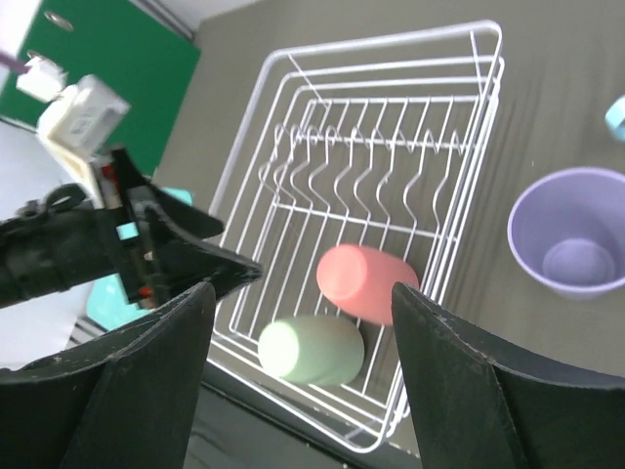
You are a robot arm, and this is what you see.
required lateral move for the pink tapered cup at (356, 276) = Right.
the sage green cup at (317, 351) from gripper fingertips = 23.6 centimeters.
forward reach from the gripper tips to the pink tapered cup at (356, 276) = 11.0 centimeters.
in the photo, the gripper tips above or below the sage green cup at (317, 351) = Above.
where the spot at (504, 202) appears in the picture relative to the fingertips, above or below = Above.
